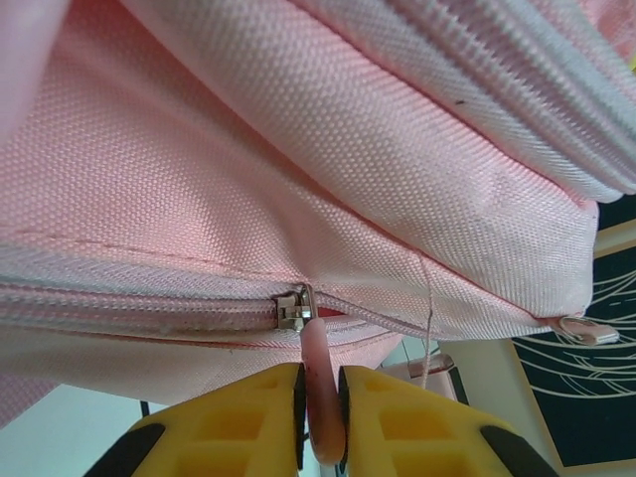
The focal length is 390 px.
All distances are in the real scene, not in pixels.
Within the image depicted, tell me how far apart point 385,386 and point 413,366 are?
0.30m

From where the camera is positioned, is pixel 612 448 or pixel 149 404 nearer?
pixel 149 404

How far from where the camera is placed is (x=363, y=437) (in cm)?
6.1

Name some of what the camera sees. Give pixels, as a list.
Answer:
- metal slider (293,310)

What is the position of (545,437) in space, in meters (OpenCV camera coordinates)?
(0.392, 0.337, 0.666)

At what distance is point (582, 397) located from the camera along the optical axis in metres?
0.65

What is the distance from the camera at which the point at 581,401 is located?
0.65 metres

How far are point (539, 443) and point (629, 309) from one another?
27.1cm

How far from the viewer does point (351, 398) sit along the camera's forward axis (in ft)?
0.24

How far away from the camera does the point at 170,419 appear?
66 millimetres

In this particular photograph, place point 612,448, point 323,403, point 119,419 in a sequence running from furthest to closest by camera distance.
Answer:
point 612,448 > point 119,419 > point 323,403

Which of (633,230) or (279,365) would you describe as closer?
(279,365)

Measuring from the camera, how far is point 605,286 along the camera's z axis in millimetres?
655

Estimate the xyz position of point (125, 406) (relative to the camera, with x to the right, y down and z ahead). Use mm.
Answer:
(-82, 72, 168)

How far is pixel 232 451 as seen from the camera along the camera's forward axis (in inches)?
2.30

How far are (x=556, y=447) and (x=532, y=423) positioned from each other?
0.159 feet

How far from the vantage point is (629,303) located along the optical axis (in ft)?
2.08

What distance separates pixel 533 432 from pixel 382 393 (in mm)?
762
